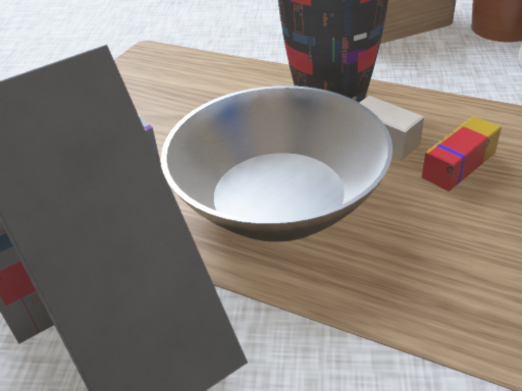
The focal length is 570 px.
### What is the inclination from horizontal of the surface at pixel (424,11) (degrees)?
90

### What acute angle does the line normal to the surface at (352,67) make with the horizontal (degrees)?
9

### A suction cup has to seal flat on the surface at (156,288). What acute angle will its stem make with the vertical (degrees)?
58

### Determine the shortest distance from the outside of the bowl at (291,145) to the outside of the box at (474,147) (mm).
31

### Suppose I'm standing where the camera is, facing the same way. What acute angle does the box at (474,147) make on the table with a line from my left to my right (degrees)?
43

